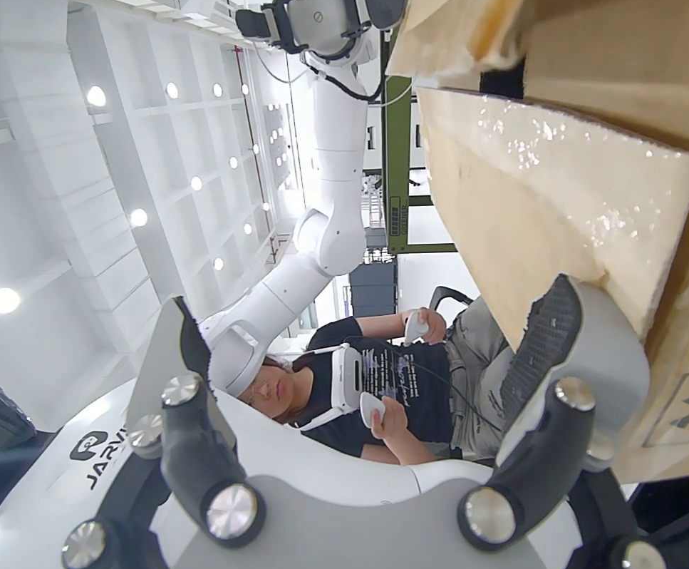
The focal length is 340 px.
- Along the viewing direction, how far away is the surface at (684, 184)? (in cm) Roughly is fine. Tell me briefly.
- From the viewpoint of this photo, the surface at (684, 184) is 6 cm away.
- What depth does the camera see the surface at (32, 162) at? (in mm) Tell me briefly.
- The range from the camera to the surface at (32, 162) is 3862 mm.
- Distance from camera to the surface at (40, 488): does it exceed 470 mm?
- Nope
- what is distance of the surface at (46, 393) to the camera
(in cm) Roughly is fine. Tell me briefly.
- The range from the camera to the surface at (46, 393) is 404 cm.
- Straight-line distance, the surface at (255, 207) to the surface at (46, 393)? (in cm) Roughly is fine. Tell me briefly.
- The distance separating the surface at (255, 207) and the surface at (46, 393) is roughly 486 cm.
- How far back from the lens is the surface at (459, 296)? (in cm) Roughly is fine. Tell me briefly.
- The range from the camera to the surface at (459, 296) is 109 cm.
